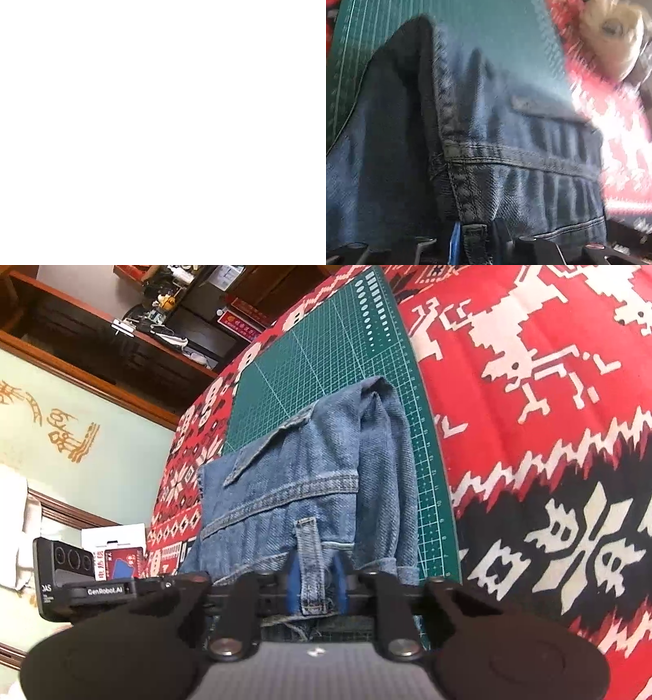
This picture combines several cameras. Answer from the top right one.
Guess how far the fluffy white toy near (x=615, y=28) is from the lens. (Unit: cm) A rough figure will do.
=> About 48 cm.
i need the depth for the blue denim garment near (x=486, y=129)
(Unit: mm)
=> About 183 mm.
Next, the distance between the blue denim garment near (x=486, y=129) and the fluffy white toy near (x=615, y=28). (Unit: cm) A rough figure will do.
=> About 41 cm.
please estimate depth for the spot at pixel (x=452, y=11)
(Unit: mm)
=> About 279 mm.
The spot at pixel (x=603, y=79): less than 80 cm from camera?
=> Yep.
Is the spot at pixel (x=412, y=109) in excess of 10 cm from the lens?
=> Yep.
